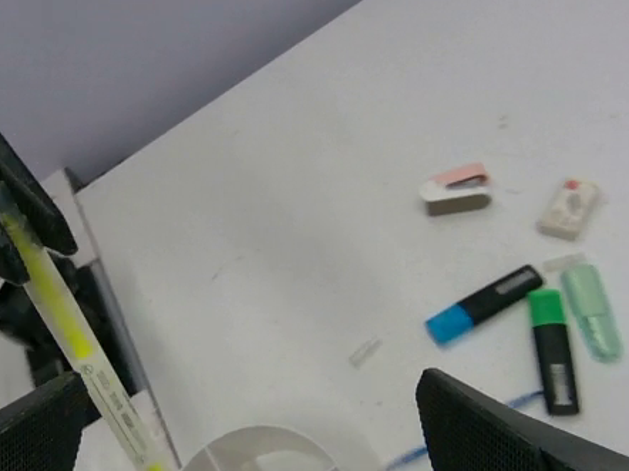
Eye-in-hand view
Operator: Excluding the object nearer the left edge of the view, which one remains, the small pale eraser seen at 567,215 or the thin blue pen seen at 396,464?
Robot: The small pale eraser.
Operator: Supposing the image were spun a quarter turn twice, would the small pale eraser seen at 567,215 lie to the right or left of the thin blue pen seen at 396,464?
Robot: Left.
